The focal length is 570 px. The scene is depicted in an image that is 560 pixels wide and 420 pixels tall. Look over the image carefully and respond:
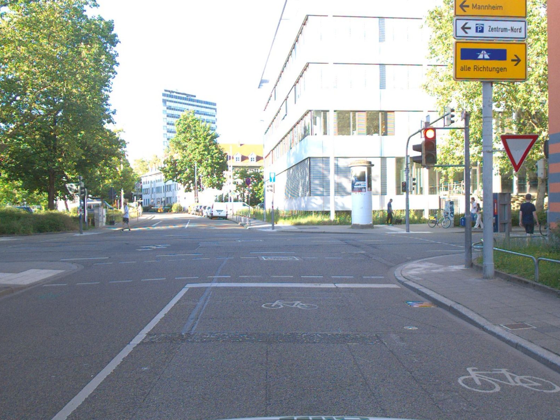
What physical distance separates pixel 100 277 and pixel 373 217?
82.7ft

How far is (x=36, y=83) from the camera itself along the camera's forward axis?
30.2 metres

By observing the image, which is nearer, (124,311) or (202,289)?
(124,311)

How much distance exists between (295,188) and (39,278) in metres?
43.1

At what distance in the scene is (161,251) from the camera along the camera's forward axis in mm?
19777

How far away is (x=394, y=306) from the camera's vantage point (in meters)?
8.99

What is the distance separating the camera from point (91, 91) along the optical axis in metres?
32.4

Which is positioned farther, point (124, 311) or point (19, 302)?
point (19, 302)

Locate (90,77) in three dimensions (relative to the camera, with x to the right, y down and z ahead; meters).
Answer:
(-11.01, -7.33, 33.19)

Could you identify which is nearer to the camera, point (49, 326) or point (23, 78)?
point (49, 326)

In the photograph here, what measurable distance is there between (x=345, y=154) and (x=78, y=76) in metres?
22.7

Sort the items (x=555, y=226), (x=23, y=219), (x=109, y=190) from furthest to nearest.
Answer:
(x=109, y=190)
(x=23, y=219)
(x=555, y=226)

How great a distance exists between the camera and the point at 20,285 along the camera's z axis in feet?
40.2

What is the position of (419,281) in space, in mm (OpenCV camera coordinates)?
(2844, 1398, 11460)

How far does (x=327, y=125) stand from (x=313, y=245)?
27101mm

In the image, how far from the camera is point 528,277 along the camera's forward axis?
10347 millimetres

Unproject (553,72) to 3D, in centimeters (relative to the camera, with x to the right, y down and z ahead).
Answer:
(828, -396, 1685)

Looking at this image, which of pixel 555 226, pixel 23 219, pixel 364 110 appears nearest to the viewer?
pixel 555 226

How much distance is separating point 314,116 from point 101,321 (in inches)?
1766

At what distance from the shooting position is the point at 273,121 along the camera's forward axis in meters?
79.2

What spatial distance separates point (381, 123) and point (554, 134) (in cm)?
3314

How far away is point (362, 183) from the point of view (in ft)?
118

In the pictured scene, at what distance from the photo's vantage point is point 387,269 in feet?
46.5
